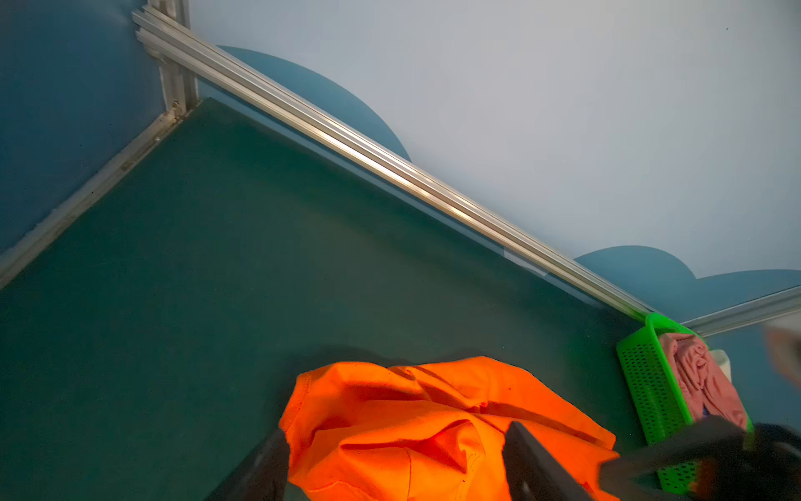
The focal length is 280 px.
<question>How far in the gripper's pointing direction does the cloth at (393, 433) lie beyond the fingertips?</question>
<answer>About 112 millimetres.</answer>
<question>What left-right shift would put the TCP in line with the cloth at (393, 433)?</question>
<answer>My estimate is 1 millimetre to the right.</answer>
<question>how far is the cloth at (393, 433) off the gripper line vertically in the hand cam</question>
<answer>Roughly 166 millimetres down.</answer>
